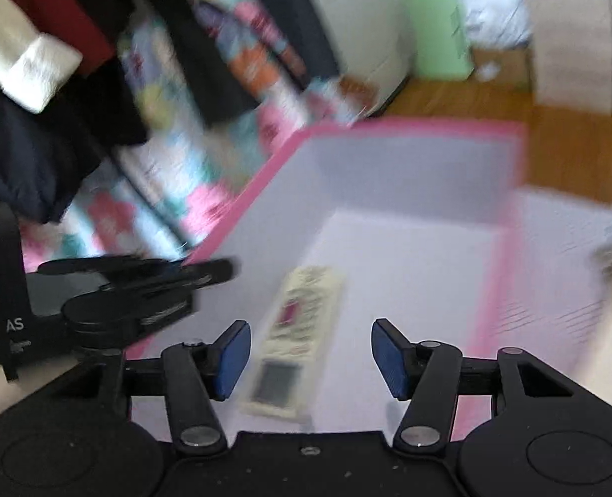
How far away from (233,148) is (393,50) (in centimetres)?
159.7

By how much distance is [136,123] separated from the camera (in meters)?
0.606

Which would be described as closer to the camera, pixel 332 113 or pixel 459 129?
pixel 459 129

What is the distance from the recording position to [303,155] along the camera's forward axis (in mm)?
356

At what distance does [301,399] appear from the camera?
27.0 cm

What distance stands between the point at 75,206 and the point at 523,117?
1.874 m

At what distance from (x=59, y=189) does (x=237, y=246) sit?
34.4cm

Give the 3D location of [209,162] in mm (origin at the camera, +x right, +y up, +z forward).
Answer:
(-228, 202, 845)

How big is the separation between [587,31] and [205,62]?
64.46 inches

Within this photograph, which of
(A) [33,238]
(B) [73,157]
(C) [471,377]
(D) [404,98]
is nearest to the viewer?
(C) [471,377]

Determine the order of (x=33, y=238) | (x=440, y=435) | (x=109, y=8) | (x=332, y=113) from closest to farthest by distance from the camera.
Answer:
1. (x=440, y=435)
2. (x=109, y=8)
3. (x=33, y=238)
4. (x=332, y=113)

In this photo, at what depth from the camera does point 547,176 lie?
125.3cm

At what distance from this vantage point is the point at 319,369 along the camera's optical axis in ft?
0.936

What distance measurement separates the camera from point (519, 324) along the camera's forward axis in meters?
0.248

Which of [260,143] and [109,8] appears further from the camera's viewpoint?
[260,143]

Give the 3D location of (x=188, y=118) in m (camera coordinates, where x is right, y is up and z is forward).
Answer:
(-0.279, 0.308, 0.817)

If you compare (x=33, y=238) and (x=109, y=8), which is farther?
(x=33, y=238)

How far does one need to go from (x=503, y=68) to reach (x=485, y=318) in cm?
198.5

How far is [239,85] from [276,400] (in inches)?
32.05

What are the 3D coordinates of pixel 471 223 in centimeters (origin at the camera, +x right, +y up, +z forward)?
(15.4, 2.3, 32.3)

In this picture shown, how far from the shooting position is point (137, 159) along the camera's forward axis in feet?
2.502

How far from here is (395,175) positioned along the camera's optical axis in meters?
0.328

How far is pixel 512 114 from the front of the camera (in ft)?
5.188
